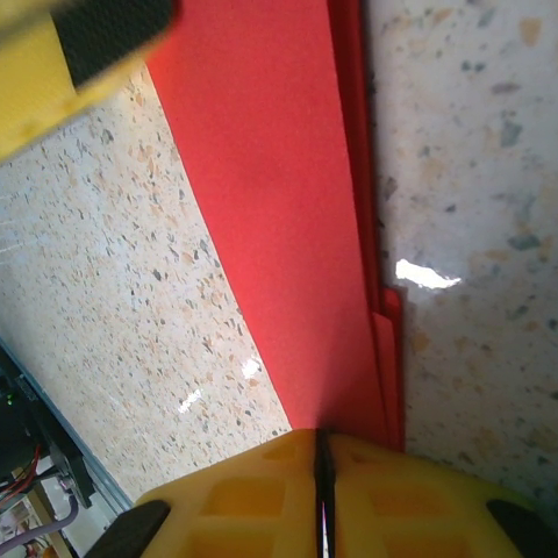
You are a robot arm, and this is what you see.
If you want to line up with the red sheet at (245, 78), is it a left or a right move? left
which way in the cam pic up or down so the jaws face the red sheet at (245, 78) up
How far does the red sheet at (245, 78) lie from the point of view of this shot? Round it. 0.07 m
